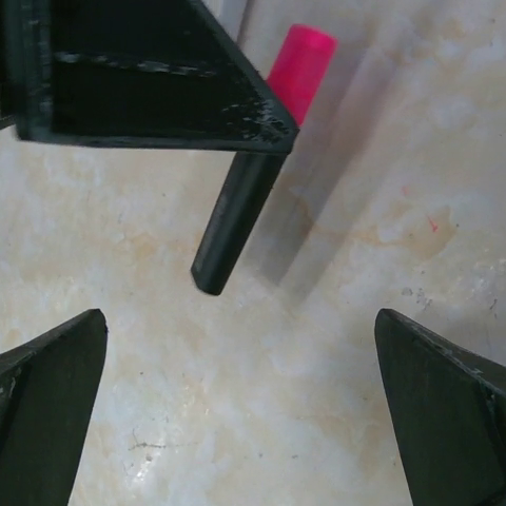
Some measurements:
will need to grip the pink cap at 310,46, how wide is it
That'd be about 1.8 centimeters.
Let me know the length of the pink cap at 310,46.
That's around 2.7 centimeters.
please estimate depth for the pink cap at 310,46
15.5 centimeters, roughly.
